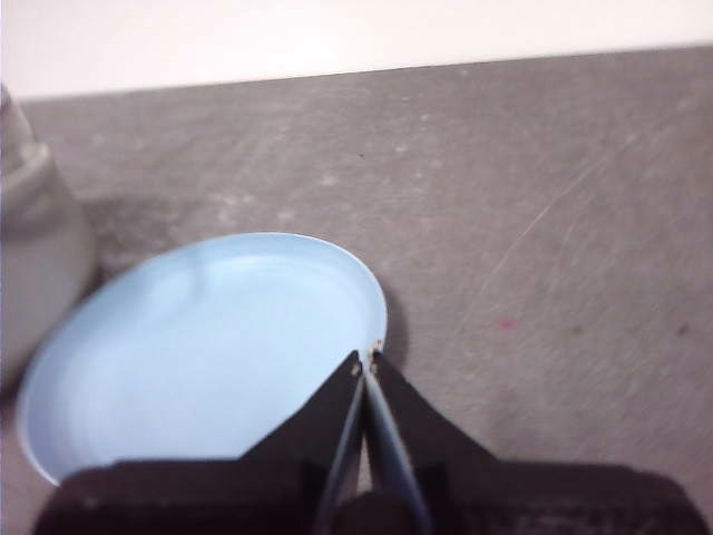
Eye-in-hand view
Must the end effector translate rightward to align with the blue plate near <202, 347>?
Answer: no
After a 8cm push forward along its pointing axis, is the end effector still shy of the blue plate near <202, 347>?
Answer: yes
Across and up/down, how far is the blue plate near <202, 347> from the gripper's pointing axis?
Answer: left 10.0cm, down 8.6cm
